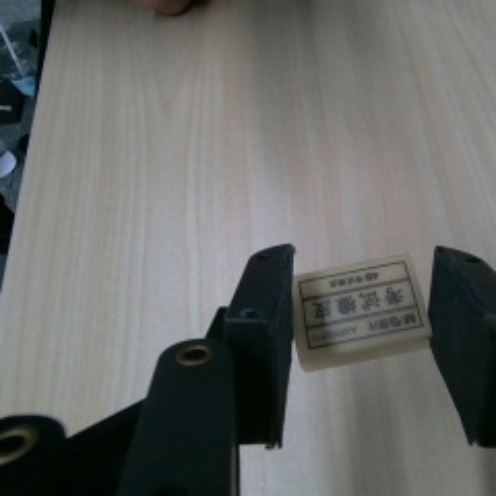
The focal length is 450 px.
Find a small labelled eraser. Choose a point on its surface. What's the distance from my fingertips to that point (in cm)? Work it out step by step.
Where the fingertips would meet: at (352, 282), depth: about 11.2 cm
Small labelled eraser: at (362, 323), depth: about 9.9 cm
Ahead = object depth - fingertip depth = 9.9 - 11.2 = -1.3 cm
Right of the fingertips: about 0.1 cm
Down from the fingertips: about 0.8 cm
Straight-line distance = sqrt(ahead^2 + right^2 + down^2) = sqrt((-1.3)^2 + 0.1^2 + 0.8^2) = 1.5 cm
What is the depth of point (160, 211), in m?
0.196
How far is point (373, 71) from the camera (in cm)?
22.2
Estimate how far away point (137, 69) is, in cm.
23.1
